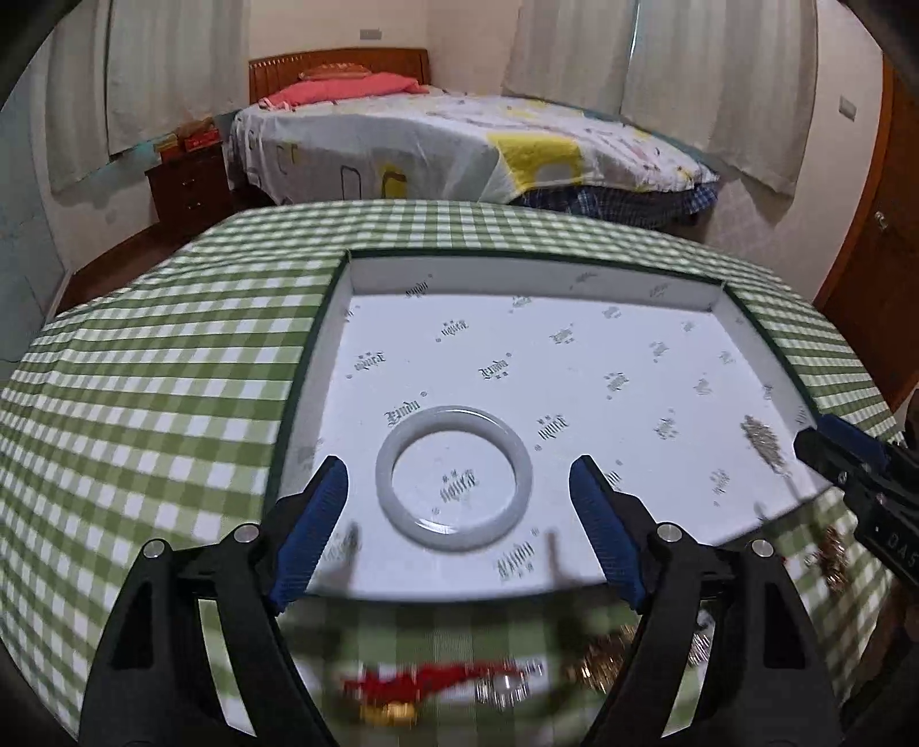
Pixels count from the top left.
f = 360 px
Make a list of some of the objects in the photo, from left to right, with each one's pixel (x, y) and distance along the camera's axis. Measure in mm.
- brown wooden nightstand: [191, 193]; 1304 mm
- white ring: [433, 535]; 132 mm
- bed: [439, 144]; 476 mm
- white shallow box: [679, 399]; 198 mm

